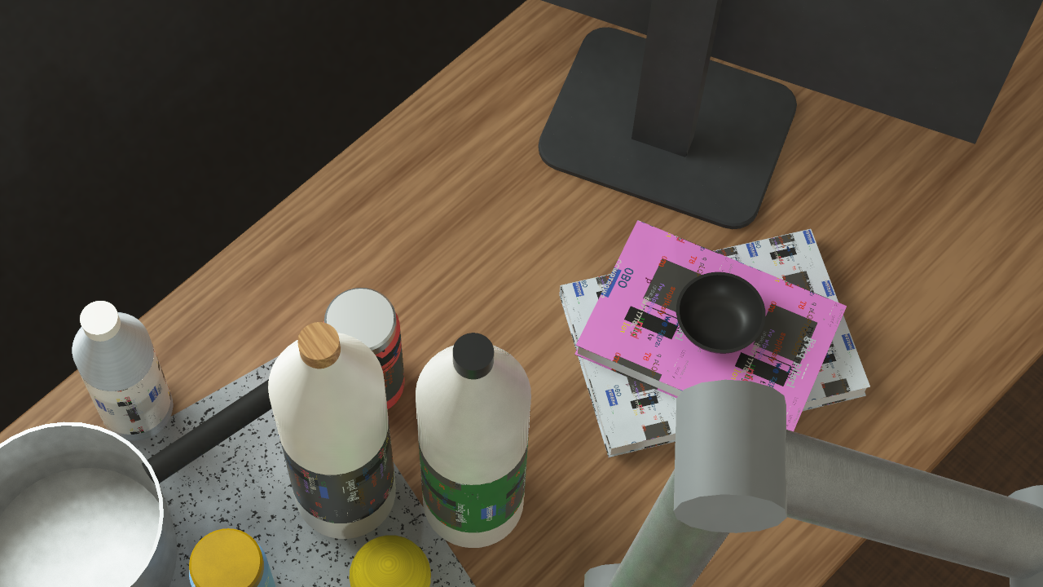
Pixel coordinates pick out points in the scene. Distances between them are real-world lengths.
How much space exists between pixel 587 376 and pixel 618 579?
1.306 ft

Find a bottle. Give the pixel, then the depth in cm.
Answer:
(121, 372), 150.1 cm

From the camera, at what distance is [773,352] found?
1627 mm

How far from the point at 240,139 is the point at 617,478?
64.6 cm

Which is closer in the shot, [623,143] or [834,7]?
[834,7]

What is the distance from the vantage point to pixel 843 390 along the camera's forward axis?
163.5 cm

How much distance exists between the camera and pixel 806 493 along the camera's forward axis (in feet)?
3.501

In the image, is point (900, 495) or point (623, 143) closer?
point (900, 495)

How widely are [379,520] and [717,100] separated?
1.748ft

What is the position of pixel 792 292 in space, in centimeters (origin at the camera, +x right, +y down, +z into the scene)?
(24.4, -0.1, 165.4)

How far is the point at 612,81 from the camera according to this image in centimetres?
178.7

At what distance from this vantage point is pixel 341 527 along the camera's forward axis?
1.558 metres

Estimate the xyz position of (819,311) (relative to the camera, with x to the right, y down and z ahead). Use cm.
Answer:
(26.7, 1.6, 164.6)

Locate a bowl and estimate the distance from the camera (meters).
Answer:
(720, 312), 1.639 meters

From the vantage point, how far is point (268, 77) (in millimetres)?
1962

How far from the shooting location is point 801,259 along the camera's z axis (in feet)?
5.552

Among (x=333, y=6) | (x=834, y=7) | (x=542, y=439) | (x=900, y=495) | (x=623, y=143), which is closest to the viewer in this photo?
(x=900, y=495)

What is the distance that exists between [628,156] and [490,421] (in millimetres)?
465

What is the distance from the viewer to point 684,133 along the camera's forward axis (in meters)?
1.715
